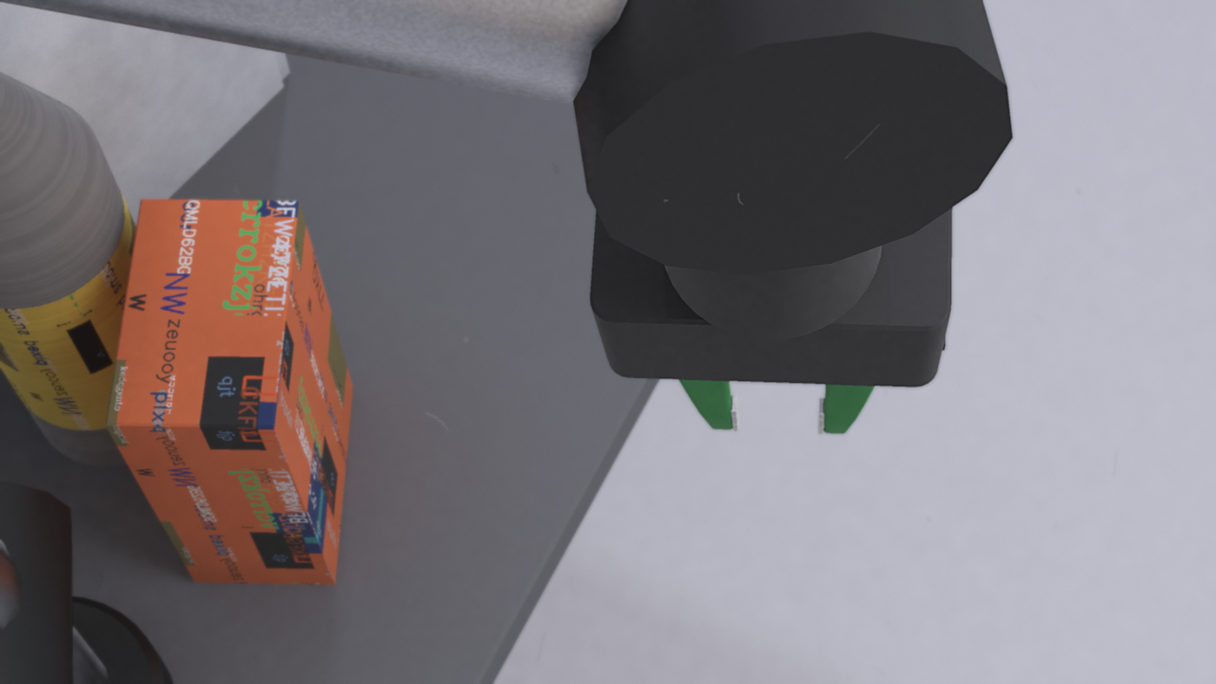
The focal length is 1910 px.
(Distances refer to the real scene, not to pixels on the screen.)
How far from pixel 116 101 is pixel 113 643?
24.0 centimetres

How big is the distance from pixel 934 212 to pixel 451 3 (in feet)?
0.328

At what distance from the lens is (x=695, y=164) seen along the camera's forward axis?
0.330m

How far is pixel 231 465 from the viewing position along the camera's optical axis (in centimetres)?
72.7

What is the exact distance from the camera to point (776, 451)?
1604 mm

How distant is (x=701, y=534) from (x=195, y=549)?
80.8 cm

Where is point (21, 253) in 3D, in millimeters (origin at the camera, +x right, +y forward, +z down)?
(-216, 703, -33)

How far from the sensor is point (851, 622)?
5.033 ft

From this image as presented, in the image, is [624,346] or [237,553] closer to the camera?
[624,346]

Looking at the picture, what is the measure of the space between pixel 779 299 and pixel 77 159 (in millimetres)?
364

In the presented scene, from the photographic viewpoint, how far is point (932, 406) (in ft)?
5.322

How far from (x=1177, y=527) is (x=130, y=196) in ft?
3.229

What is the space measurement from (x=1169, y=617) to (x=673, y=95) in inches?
52.18

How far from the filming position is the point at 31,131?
68.7 centimetres

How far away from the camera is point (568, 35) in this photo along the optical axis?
324 millimetres

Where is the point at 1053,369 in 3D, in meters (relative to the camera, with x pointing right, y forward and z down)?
(0.381, 1.637, 0.023)

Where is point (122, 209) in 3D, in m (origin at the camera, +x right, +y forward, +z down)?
(-0.191, 0.753, -0.052)

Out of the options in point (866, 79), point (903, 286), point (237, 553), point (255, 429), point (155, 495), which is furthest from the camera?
point (237, 553)

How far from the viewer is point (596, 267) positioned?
0.478 m

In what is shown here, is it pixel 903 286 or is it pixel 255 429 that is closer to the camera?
pixel 903 286

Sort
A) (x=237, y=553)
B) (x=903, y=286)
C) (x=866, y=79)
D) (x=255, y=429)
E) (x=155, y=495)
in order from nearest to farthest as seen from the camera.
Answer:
1. (x=866, y=79)
2. (x=903, y=286)
3. (x=255, y=429)
4. (x=155, y=495)
5. (x=237, y=553)

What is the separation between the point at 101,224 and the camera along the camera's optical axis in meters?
0.728
